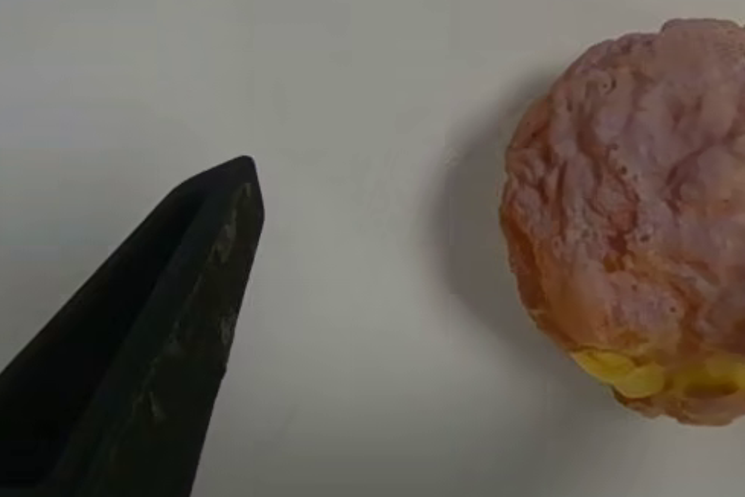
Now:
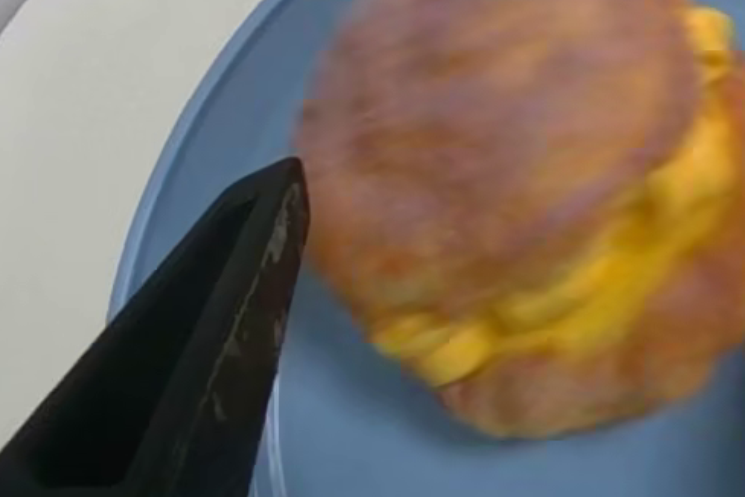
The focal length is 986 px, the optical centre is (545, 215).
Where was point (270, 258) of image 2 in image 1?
on the gripper
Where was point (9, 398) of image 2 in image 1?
out of view
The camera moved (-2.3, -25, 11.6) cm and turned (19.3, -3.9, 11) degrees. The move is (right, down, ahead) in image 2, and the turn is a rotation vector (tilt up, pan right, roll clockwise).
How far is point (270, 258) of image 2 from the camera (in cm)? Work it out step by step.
In image 1: it moves with the camera, so can't triangulate
Estimated depth ~ 10.7 cm
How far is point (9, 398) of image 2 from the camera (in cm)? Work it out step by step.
In image 1: out of view, so can't triangulate
Estimated depth ~ 20.2 cm
